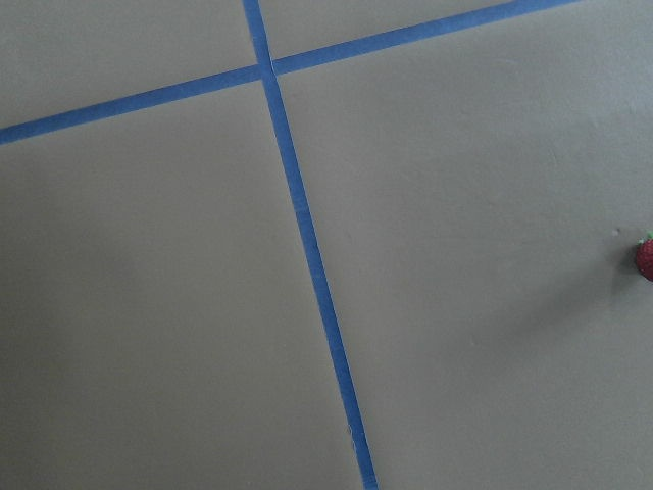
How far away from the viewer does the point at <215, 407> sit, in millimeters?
332 mm.
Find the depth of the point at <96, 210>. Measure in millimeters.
316 mm.
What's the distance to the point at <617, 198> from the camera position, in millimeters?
323 mm.
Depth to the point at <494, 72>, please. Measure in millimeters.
313 mm.
